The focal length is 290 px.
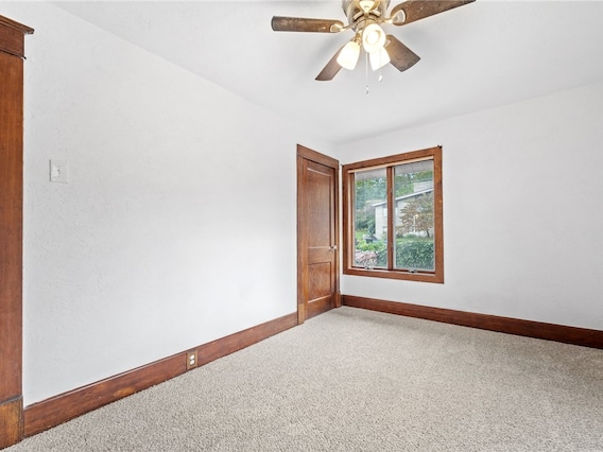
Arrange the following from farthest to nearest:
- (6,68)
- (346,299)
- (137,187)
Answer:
(346,299)
(137,187)
(6,68)

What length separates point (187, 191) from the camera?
242cm

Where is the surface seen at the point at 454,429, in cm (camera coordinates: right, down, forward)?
(86, 114, 165)

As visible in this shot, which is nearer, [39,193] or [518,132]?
[39,193]

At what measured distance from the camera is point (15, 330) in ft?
5.08

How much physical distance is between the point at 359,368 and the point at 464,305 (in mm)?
1857

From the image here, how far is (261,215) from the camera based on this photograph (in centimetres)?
317

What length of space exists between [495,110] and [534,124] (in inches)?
16.4

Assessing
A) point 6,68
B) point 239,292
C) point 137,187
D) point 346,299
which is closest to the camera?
point 6,68

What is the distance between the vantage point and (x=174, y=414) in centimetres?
177

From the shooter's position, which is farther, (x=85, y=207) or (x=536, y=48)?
(x=536, y=48)

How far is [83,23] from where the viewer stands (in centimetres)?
184

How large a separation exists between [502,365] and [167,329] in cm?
275

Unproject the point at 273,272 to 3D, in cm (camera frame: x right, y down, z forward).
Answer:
(-32, 52, 330)

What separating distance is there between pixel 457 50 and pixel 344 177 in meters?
2.45

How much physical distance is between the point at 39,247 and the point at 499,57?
348 cm

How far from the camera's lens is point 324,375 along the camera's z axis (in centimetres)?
229

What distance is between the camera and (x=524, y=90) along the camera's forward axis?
9.59ft

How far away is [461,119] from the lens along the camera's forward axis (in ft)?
11.7

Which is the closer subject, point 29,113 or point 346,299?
point 29,113

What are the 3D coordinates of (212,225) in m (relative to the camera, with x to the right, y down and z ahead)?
(-0.81, 0.00, 2.64)

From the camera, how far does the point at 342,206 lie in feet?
14.9

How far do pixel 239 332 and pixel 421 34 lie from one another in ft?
9.42
